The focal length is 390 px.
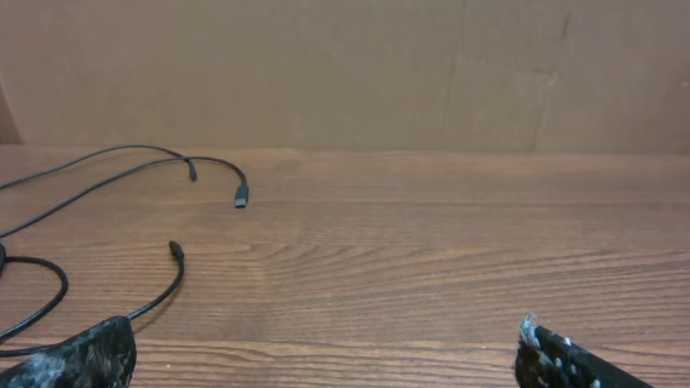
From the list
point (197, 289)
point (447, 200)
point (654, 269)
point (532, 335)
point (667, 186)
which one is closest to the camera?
point (532, 335)

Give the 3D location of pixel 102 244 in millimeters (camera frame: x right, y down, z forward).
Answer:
(-250, 52, 394)

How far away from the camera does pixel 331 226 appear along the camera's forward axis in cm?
43.4

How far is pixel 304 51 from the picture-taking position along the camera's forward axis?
551 millimetres

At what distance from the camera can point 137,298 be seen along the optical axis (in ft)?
1.08

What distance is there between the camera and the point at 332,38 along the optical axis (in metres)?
0.54

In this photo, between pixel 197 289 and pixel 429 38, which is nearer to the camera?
pixel 197 289

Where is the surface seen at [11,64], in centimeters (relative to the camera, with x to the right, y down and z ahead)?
(-48.1, -18.6, 54.9)

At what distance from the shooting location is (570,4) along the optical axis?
0.53 meters

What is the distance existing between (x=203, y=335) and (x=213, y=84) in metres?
0.39

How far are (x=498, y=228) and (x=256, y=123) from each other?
373 mm

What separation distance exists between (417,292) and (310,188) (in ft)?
0.71

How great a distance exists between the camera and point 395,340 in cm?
30.2

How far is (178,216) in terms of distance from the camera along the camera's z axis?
443 millimetres

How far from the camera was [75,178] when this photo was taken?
51.6 cm

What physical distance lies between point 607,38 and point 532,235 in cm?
32.8

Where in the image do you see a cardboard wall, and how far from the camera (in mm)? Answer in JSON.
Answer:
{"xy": [306, 56], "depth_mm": 554}

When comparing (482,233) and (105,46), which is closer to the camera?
(482,233)
